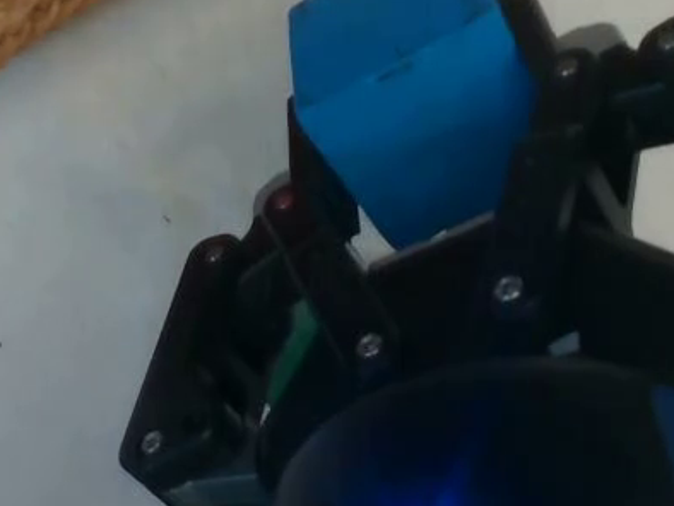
Looking from the camera, how much further away is the spot at pixel 127,503 than the spot at pixel 129,96?
1: 49.2 centimetres 2: 12.4 centimetres 3: 31.1 centimetres 4: 19.6 centimetres
=> 2
Need depth of the spot at pixel 0,443 from the camera.
1: 53.1 centimetres 2: 26.9 centimetres 3: 104.6 centimetres 4: 13.7 centimetres
=> 1
quick check: the spot at pixel 12,29 or the spot at pixel 112,341 closer to cam?
1: the spot at pixel 12,29 2: the spot at pixel 112,341
=> 1
What's the camera's distance to the spot at pixel 135,317?
1: 49.1 centimetres 2: 76.0 centimetres 3: 31.7 centimetres 4: 20.5 centimetres
=> 1
Can you tell how far the spot at pixel 64,200 is from the camera?
1: 45.6 centimetres 2: 86.0 centimetres
=> 1
